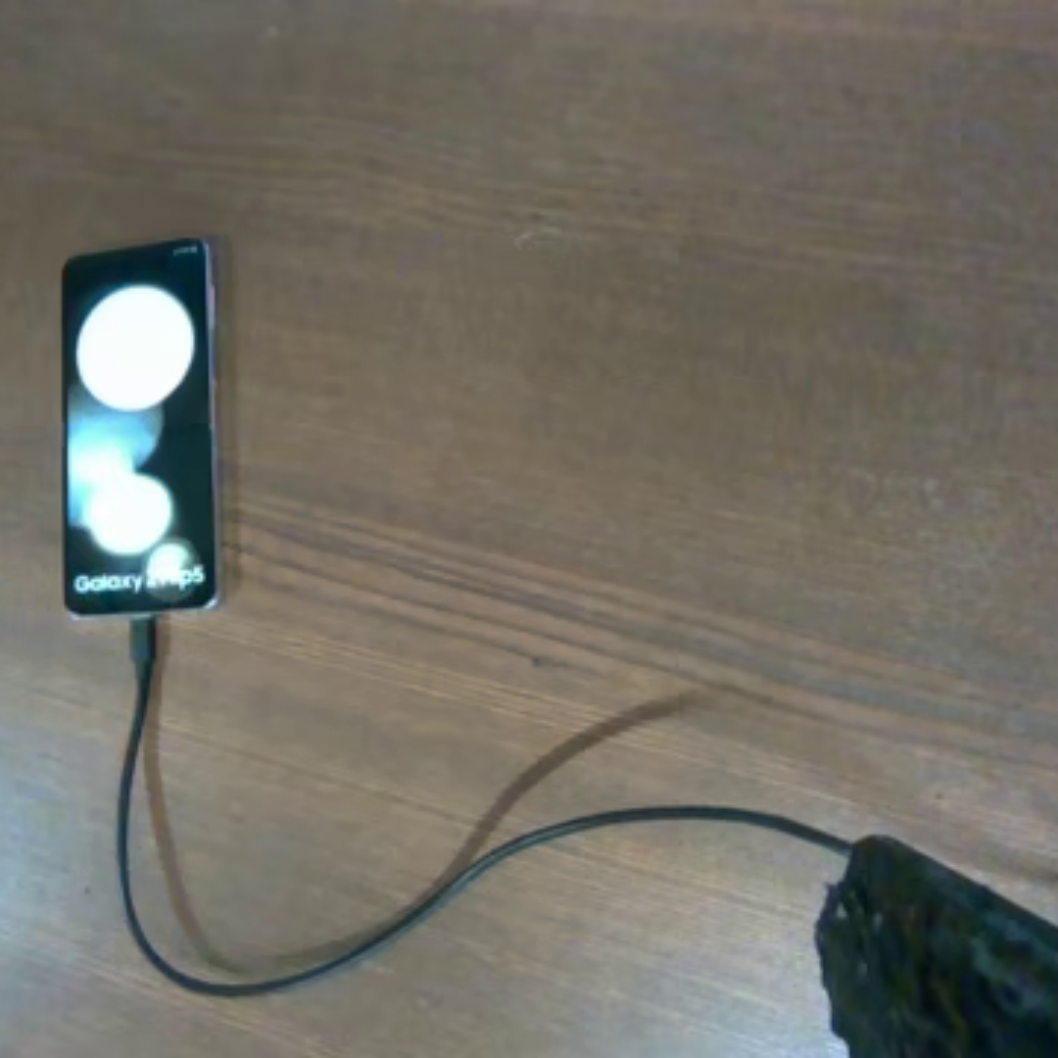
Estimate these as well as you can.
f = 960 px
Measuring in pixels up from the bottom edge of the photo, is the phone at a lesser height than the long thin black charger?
No

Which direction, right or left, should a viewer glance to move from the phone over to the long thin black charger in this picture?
Right

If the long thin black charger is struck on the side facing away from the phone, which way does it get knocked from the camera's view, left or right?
Left

